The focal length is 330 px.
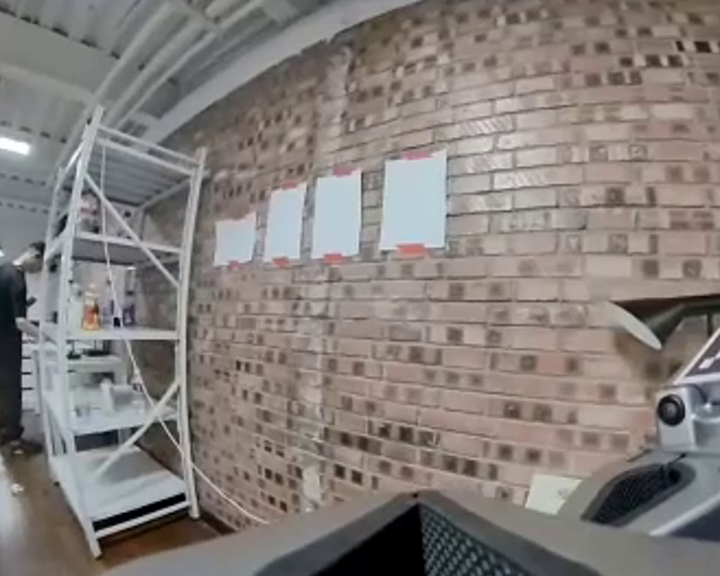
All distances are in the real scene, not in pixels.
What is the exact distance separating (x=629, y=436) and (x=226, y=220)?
169.5 centimetres

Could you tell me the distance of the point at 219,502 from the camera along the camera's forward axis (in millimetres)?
1385

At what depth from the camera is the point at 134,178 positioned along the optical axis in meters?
1.69

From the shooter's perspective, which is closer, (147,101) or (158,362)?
(158,362)

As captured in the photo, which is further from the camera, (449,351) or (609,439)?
(449,351)

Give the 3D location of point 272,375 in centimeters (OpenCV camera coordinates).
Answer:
(-33.9, 32.7, 122.8)

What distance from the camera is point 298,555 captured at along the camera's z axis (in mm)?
58

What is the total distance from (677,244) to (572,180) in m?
0.30

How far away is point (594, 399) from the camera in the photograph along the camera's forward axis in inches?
24.40

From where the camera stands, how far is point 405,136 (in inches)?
39.93

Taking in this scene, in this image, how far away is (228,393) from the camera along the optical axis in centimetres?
138.2

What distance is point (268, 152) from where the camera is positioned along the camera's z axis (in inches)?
55.51

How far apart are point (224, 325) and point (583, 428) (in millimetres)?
1400

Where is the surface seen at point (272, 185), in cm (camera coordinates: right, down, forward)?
(-36.4, -42.5, 135.5)

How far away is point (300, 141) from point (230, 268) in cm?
61.2

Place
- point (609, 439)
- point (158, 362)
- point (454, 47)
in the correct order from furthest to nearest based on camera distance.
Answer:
point (158, 362), point (454, 47), point (609, 439)

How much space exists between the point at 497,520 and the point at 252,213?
1.48 m

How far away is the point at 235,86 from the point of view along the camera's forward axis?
5.573ft

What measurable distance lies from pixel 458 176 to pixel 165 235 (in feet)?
5.89

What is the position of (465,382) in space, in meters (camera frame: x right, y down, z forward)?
(0.274, 0.247, 0.809)

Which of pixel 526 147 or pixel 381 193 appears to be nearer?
pixel 526 147

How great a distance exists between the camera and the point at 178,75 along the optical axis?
2122 mm

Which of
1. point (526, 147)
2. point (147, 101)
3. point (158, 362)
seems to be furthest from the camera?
point (147, 101)
